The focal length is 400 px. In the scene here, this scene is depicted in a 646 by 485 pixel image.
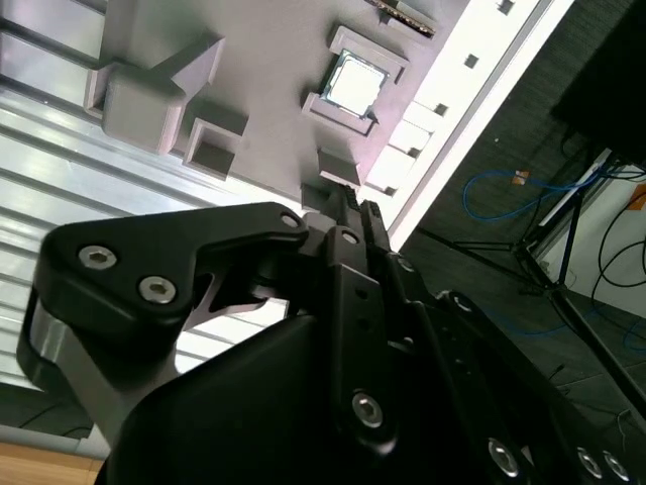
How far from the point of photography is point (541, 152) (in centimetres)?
125.2

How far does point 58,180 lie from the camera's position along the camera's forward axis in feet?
1.103

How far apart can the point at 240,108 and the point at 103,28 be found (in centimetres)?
10.5

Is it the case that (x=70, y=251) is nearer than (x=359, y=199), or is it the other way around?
(x=70, y=251)

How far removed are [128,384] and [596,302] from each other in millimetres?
1774

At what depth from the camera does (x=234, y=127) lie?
11.13 inches

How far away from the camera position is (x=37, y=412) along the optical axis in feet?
4.038

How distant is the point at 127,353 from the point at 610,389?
2529 mm

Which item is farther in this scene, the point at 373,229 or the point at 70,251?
the point at 373,229

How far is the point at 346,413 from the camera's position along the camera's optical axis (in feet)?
0.208

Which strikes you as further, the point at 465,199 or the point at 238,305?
the point at 465,199

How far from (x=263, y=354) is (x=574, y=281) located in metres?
1.596

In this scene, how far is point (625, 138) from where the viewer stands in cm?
96.1

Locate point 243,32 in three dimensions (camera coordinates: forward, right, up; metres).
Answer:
(0.274, -0.054, 0.143)

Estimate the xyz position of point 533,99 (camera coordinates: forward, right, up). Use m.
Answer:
(1.160, 0.619, 0.413)

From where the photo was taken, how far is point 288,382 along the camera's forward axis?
0.233 ft

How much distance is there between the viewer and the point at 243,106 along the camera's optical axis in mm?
302

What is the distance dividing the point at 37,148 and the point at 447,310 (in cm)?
34.9

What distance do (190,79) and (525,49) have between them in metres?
0.241

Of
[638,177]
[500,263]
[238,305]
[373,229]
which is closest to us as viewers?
[238,305]

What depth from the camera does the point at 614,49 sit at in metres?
1.062

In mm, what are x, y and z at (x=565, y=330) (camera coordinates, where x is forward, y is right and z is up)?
(1722, 1060, -394)

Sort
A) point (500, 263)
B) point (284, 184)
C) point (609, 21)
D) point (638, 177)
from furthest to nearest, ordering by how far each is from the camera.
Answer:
1. point (500, 263)
2. point (638, 177)
3. point (609, 21)
4. point (284, 184)
